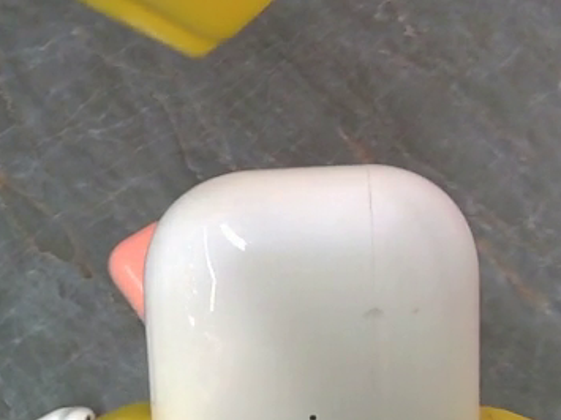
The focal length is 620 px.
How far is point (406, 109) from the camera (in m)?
0.430
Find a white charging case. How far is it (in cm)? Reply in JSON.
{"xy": [312, 294], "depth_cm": 7.5}
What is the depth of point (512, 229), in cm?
41.7
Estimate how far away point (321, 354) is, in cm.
7.5
